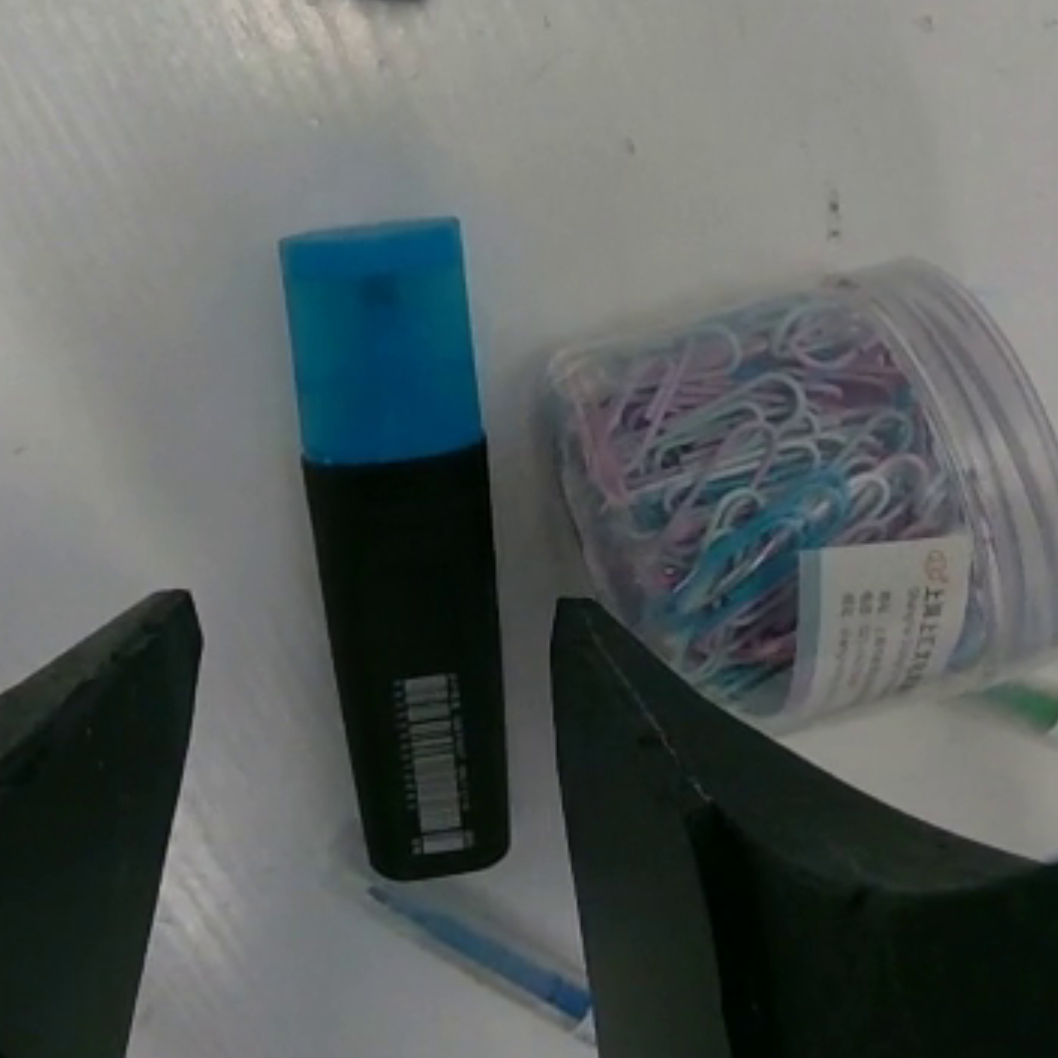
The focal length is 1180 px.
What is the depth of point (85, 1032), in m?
0.10
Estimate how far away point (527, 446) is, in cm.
18.4
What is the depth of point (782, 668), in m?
0.14
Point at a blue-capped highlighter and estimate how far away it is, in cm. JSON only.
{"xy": [377, 293], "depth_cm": 16.0}
